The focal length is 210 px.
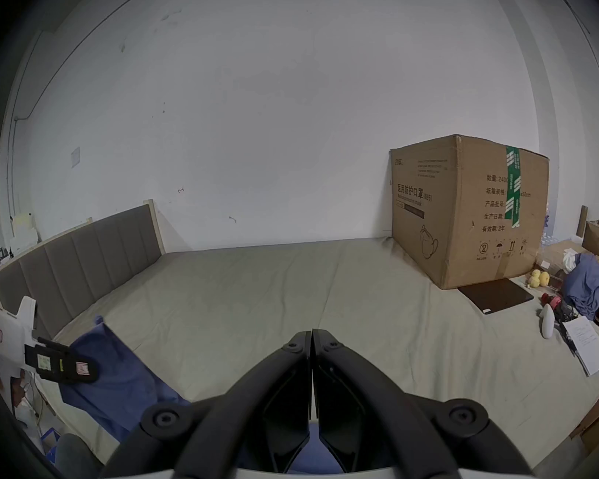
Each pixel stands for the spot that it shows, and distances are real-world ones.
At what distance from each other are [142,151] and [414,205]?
1.670 m

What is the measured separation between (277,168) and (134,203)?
1107 mm

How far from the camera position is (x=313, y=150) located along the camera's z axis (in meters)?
1.052

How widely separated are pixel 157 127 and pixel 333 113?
1.115 metres

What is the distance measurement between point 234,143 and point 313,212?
1.968 feet

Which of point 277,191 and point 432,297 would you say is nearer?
point 432,297

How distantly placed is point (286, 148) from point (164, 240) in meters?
1.033

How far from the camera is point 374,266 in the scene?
2.652 feet

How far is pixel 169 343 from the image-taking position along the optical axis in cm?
47.5

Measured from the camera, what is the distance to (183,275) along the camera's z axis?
0.908m

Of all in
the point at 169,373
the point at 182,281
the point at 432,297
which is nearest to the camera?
the point at 169,373

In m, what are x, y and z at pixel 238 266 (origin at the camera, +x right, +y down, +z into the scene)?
(-0.287, 0.127, 0.947)

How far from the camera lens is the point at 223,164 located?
1109 mm

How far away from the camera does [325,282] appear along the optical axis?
28.90 inches

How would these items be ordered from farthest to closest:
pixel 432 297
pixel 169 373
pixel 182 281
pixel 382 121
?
1. pixel 382 121
2. pixel 182 281
3. pixel 432 297
4. pixel 169 373

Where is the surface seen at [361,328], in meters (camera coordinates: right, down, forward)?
(0.157, 0.229, 0.488)

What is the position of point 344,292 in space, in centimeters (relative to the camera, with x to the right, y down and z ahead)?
(14.6, 17.4, 65.8)

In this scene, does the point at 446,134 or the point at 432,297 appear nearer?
the point at 432,297

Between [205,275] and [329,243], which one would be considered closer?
[205,275]

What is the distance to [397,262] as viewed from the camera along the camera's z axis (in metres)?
0.816

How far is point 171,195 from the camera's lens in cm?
118.6

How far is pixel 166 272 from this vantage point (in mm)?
958

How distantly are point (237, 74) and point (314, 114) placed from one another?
0.527 metres
